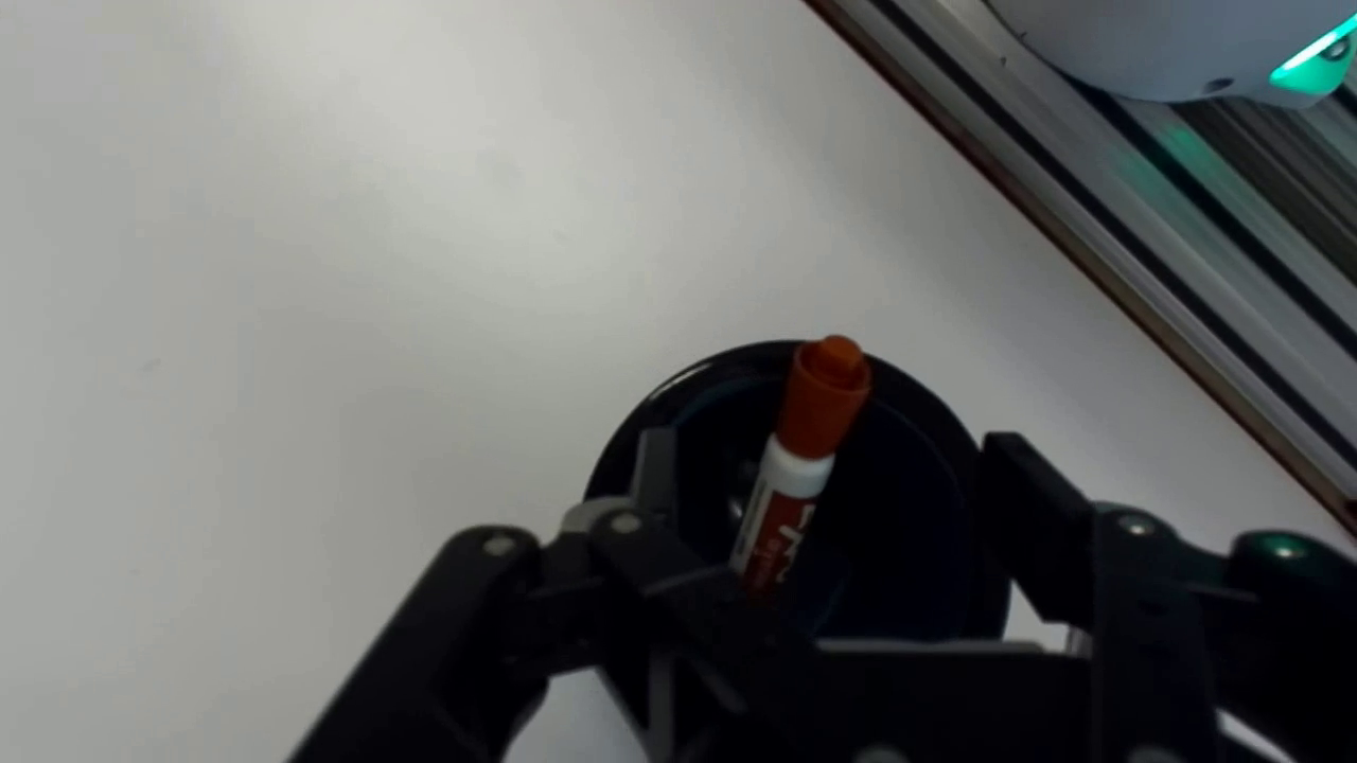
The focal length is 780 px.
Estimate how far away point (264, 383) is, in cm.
25.6
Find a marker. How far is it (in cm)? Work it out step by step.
Position in the image: (831, 372)
Edges: (763, 455), (828, 475)
Apparent size = sqrt((828 - 763)**2 + (475 - 455)**2) = 68 px
Physical size ~ 1.6 cm
Distance = focal length * physical size / apparent size = 780 * 1.6 / 68 = 18.4 cm
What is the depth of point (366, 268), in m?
0.27
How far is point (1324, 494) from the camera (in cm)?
29.9
